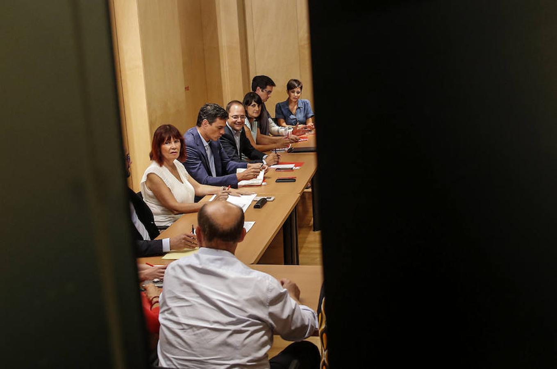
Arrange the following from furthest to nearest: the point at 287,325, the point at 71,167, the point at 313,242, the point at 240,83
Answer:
the point at 240,83, the point at 313,242, the point at 287,325, the point at 71,167

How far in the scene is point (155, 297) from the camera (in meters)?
2.41

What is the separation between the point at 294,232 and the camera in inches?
163

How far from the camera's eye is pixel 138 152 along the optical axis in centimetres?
609

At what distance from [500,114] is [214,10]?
819 cm

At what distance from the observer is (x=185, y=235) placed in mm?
2887

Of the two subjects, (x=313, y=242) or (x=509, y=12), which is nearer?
(x=509, y=12)

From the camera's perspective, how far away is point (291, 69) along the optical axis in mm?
8438

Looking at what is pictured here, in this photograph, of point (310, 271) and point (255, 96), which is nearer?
point (310, 271)

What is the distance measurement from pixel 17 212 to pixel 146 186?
11.3 feet

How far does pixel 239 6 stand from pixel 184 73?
1.60 m

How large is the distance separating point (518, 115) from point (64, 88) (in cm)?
24

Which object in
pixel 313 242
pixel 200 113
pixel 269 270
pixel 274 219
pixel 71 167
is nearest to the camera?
pixel 71 167

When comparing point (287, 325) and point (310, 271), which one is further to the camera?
point (310, 271)

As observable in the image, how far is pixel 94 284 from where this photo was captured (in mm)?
290

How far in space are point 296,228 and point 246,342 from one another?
210cm

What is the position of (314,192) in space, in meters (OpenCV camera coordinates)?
(0.33, 0.08, 5.14)

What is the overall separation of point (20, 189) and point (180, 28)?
7.26 m

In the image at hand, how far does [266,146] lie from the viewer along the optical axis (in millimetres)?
5906

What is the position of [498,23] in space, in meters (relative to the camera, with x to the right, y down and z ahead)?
(0.12, -0.09, 0.30)

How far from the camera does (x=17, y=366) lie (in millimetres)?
288

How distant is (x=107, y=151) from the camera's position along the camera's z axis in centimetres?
28

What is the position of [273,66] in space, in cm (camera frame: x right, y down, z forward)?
(-7, -180, 850)
